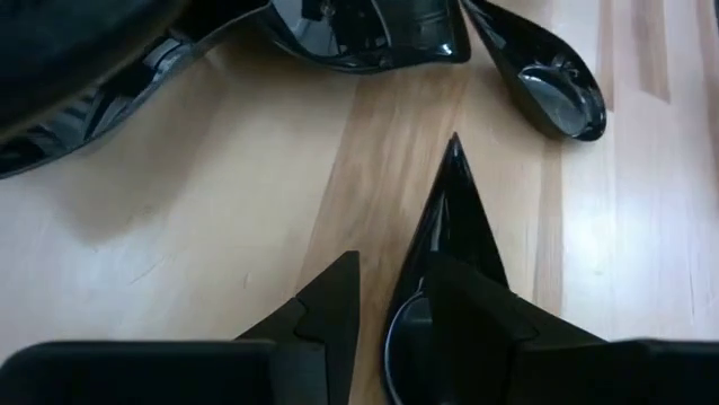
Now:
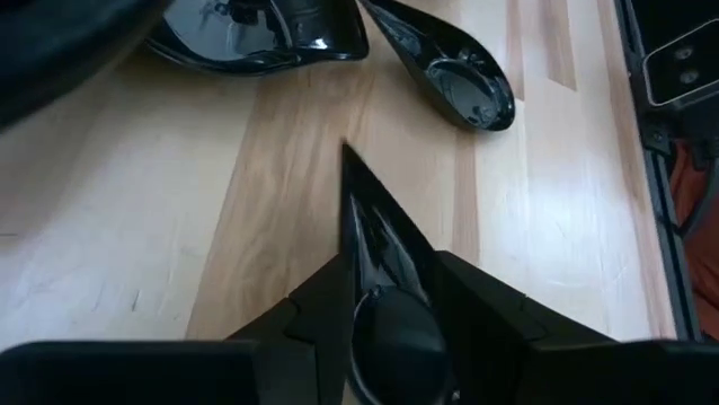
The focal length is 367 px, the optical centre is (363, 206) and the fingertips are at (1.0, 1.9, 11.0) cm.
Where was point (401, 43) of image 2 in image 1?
[497, 48]
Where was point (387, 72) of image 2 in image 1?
[480, 76]
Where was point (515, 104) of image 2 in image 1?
[606, 115]
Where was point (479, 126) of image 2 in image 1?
[569, 135]
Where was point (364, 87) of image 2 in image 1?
[457, 90]
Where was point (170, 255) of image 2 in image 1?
[275, 240]
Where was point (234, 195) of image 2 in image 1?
[334, 187]
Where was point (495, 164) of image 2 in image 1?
[582, 174]
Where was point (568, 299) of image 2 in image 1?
[655, 322]
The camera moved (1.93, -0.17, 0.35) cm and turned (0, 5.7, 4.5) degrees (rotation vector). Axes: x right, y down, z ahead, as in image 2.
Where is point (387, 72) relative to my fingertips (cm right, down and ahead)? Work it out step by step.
Match in image 1: (480, 76)
Lens distortion: small
Corrected for the turn = (480, 76) rotated by (0, -5.7, -4.5) degrees = (431, 72)
Disparity in x = 431 - 387 = 44 px
Pixels from centre = 431 - 363 = 68 px
Depth = (focal length * move right - pixels from centre * move ahead) / disparity = (367 * 1.93 - 68 * 0.35) / 44 = (708.31 - 23.8) / 44 = 684.51 / 44 = 15.6 cm
Right of the camera = (x - centre x) * depth / focal length = (387 - 363) * 15.6 / 367 = 1.0 cm
Down from the camera = (y - centre y) * depth / focal length = (72 - 206) * 15.6 / 367 = -5.7 cm
From the fingertips = (right, down, depth) - fingertips = (1.0, -5.7, 15.6) - (1.0, 1.9, 11.0) = (0.0, -7.6, 4.6) cm
Is that point where the fingertips would close? no
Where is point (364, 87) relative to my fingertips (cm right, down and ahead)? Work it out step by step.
Match in image 1: (457, 90)
Lens distortion: small
Corrected for the turn = (457, 90) rotated by (0, -5.7, -4.5) degrees = (410, 87)
Disparity in x = 410 - 364 = 46 px
Pixels from centre = 410 - 363 = 47 px
Depth = (focal length * move right - pixels from centre * move ahead) / disparity = (367 * 1.93 - 47 * 0.35) / 46 = (708.31 - 16.45) / 46 = 691.86 / 46 = 15.0 cm
Right of the camera = (x - centre x) * depth / focal length = (364 - 363) * 15.0 / 367 = 0.0 cm
Down from the camera = (y - centre y) * depth / focal length = (87 - 206) * 15.0 / 367 = -4.9 cm
From the fingertips = (right, down, depth) - fingertips = (0.0, -4.9, 15.0) - (1.0, 1.9, 11.0) = (-1.0, -6.8, 4.0) cm
Is that point where the fingertips would close? no
